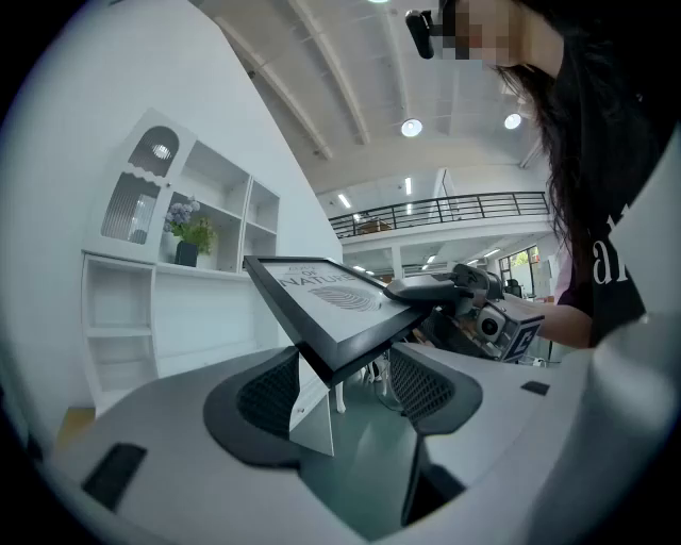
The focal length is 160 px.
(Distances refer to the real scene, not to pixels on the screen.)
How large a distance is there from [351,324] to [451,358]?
0.197 feet

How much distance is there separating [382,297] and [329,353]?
0.241 ft

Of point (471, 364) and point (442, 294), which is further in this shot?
point (442, 294)

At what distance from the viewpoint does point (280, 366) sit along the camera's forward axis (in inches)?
2.56

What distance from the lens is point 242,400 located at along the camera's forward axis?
4.4 centimetres

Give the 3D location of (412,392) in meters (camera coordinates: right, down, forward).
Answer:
(0.036, 0.063, 0.067)

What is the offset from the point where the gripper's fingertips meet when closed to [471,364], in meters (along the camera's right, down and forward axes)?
(0.050, -0.011, -0.056)

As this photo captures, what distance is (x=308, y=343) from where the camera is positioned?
0.256 ft

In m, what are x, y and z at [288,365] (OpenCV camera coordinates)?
(-0.027, 0.047, 0.070)

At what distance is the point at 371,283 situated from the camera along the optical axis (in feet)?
0.495

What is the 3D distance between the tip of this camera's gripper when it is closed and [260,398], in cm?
7.1

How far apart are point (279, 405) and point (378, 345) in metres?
0.063

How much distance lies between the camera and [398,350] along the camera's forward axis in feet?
0.256

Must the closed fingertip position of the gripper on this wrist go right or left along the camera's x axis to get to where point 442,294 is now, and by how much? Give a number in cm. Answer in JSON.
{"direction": "right", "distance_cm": 8.4}

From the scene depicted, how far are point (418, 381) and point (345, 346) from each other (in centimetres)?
4.1

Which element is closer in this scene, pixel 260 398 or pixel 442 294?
pixel 260 398

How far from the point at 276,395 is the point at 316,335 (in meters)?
0.037

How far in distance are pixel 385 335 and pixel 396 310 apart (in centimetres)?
3.0

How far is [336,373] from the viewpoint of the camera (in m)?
0.067

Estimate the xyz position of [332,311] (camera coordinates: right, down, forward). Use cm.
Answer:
(-0.7, 2.8, 10.7)

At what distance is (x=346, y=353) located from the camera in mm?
76

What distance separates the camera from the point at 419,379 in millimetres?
63

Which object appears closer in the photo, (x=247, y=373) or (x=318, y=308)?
(x=247, y=373)

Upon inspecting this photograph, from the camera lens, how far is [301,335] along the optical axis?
0.082 m
